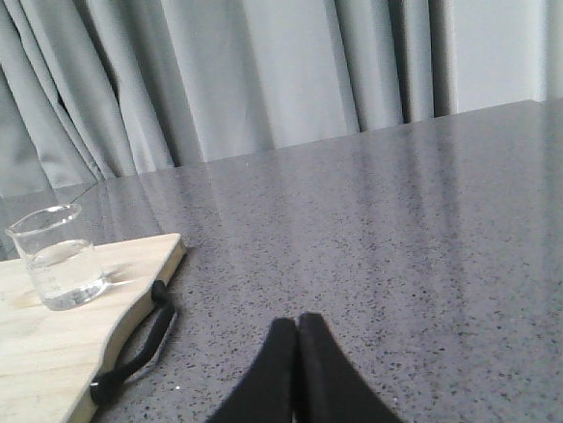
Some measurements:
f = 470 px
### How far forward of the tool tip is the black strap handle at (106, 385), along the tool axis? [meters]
0.105

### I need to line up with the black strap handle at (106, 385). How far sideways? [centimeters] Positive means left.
10.1

